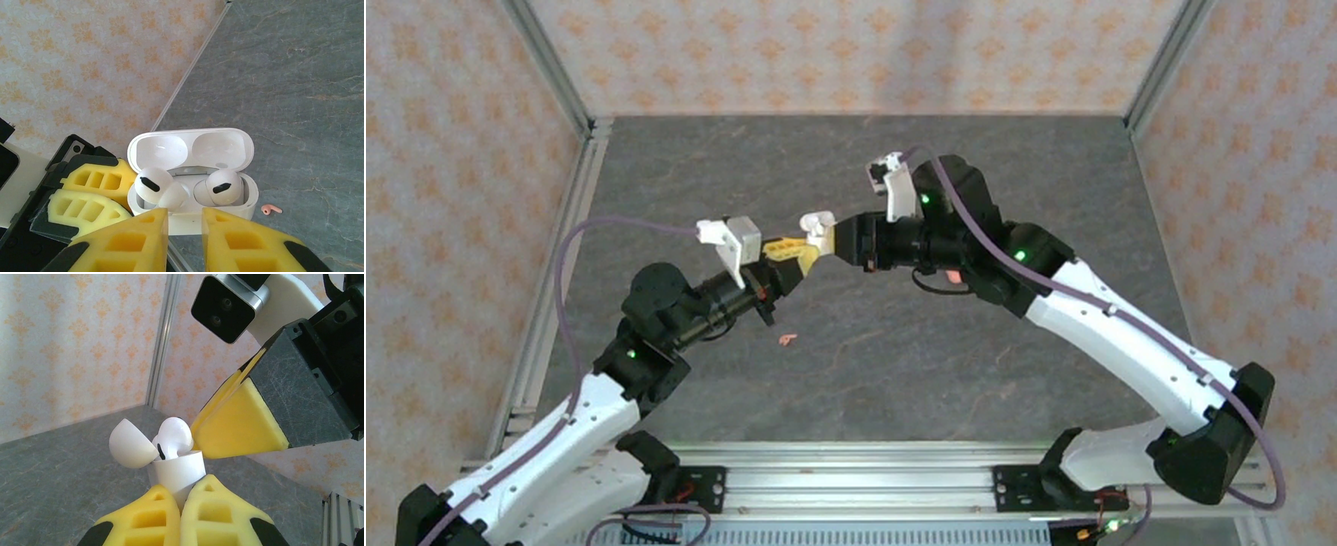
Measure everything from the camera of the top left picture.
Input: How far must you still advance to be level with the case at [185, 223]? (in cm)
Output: 0.6 cm.
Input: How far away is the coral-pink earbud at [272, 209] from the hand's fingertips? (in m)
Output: 0.328 m.
